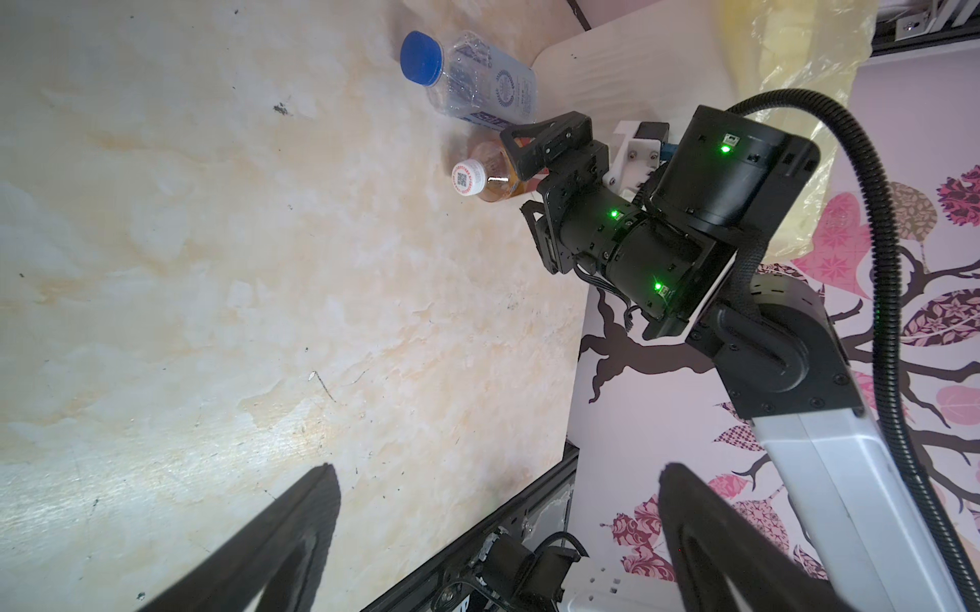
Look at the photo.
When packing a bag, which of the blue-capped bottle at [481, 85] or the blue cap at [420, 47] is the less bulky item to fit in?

the blue cap

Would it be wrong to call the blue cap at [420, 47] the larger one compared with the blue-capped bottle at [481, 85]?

yes

